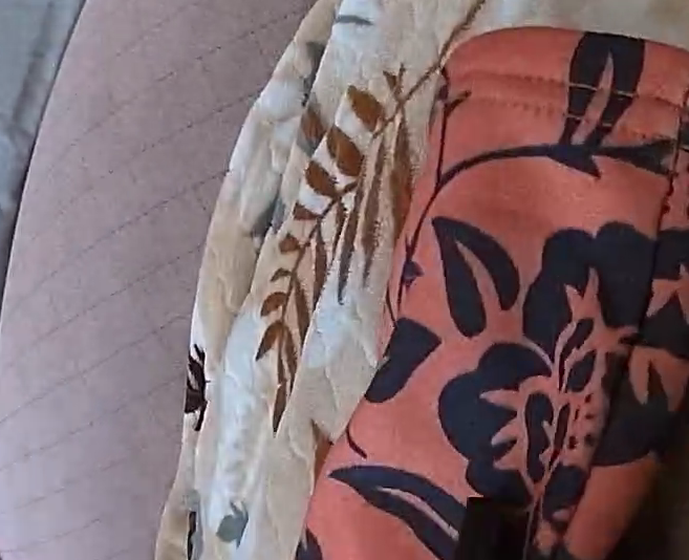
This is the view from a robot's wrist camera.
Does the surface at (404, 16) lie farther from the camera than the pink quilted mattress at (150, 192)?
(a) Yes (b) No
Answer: b
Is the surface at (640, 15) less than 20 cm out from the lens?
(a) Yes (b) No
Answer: a
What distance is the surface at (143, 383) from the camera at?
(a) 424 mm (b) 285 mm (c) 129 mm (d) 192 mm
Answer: a
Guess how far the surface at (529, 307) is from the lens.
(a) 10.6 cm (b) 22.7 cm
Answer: a
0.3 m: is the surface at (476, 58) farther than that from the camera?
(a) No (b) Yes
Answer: a
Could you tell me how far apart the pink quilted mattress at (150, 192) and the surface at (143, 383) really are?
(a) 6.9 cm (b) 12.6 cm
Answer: b
